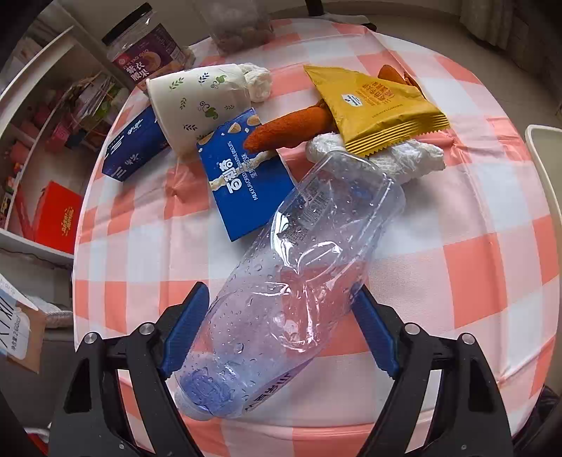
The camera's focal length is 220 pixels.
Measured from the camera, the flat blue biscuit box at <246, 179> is fourteen centimetres away.
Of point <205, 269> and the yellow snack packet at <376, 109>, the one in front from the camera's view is the yellow snack packet at <376, 109>.
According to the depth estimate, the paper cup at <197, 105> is fourteen centimetres from the camera.
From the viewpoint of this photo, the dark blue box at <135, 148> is nineteen centimetres away.
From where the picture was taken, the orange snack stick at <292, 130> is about thirteen centimetres away.
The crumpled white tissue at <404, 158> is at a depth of eleven centimetres.
